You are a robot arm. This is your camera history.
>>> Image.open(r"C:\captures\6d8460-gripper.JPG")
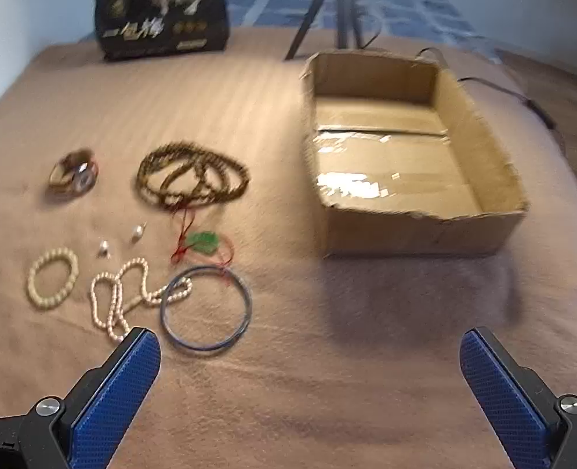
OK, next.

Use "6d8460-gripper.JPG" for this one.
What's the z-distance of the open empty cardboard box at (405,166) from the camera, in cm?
I'd say 34.7 centimeters.
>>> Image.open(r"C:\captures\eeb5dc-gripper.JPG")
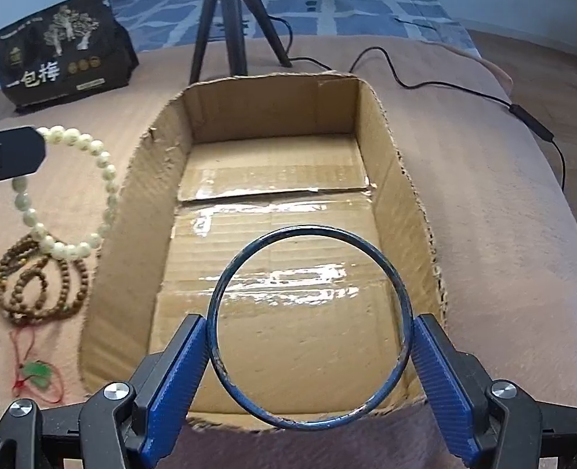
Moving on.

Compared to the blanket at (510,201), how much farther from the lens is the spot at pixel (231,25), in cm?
Depth difference is 4.6 centimeters.
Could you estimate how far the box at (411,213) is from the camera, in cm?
Looks like 19.6 centimeters.
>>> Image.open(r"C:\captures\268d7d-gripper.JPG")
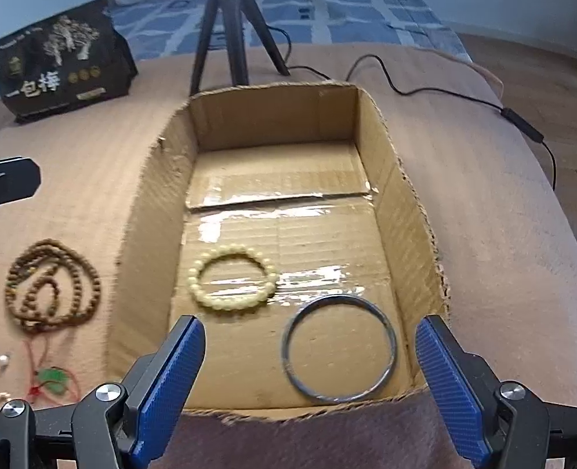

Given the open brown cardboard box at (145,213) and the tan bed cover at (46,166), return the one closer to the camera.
The open brown cardboard box is closer to the camera.
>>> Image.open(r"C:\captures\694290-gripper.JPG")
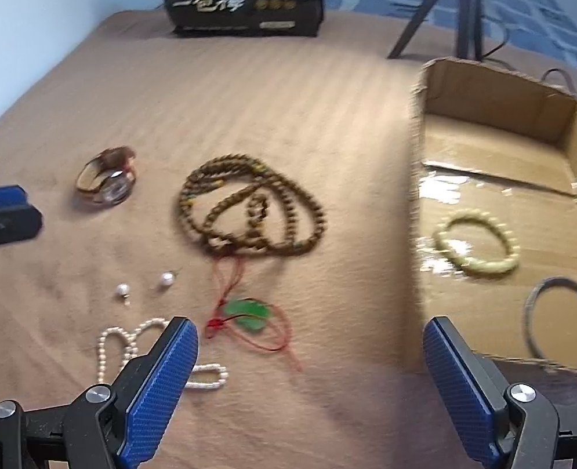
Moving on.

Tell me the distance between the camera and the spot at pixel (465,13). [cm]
It's 28.8 centimeters away.
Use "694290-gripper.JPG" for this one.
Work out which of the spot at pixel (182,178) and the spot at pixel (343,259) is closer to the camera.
The spot at pixel (343,259) is closest.
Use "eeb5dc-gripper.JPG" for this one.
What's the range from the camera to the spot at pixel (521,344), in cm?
Depth: 19.3 centimeters.
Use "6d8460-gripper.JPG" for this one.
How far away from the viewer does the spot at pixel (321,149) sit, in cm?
Estimated at 36.3 centimeters.
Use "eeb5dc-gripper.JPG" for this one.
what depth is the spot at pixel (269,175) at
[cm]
Somewhere near 29.0 centimeters.
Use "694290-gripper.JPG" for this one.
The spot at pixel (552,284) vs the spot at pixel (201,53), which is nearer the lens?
The spot at pixel (552,284) is the nearer one.
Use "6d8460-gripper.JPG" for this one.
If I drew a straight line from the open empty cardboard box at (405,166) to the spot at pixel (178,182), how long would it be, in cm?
That's roughly 23.0 centimeters.
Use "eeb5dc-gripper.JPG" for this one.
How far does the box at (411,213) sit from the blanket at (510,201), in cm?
Looks like 14.6 centimeters.
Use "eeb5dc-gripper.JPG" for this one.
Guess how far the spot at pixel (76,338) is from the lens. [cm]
Maybe 22.1 centimeters.
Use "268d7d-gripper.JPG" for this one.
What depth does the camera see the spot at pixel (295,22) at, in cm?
About 62.4 centimeters.
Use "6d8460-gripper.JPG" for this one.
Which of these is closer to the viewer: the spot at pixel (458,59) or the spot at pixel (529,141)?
Closer: the spot at pixel (529,141)
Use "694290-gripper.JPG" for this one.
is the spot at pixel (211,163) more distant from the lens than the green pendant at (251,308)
yes
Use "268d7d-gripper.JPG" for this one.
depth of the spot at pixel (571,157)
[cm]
Estimated at 79.3 centimeters.
